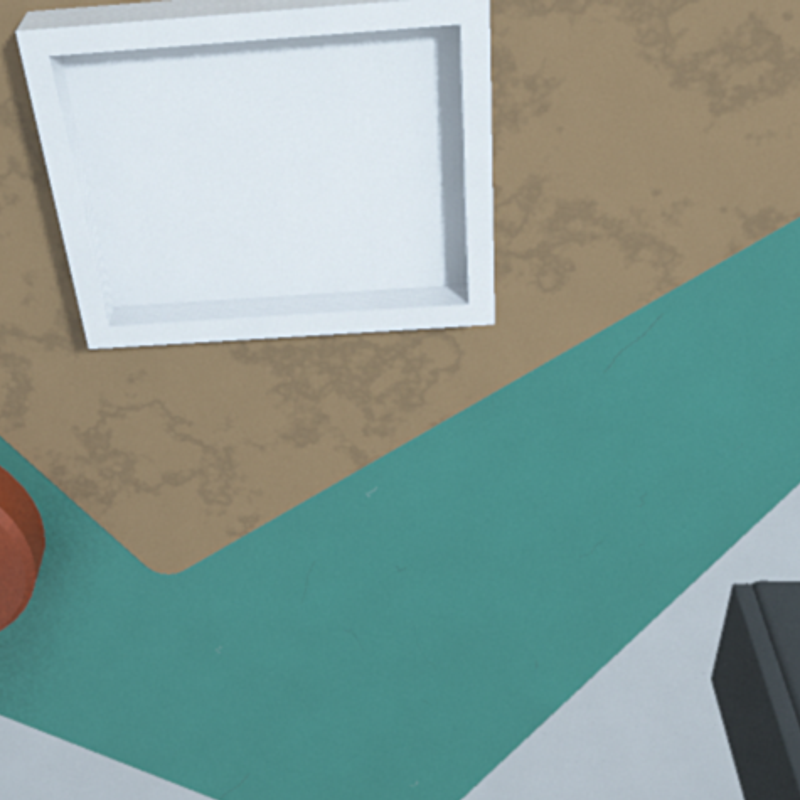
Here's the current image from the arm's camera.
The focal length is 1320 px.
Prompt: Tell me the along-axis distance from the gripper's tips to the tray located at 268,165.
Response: Looks like 26.6 cm.

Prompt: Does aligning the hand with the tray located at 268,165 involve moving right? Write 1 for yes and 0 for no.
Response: 0

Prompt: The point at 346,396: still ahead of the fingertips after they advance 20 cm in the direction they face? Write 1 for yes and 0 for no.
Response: 1

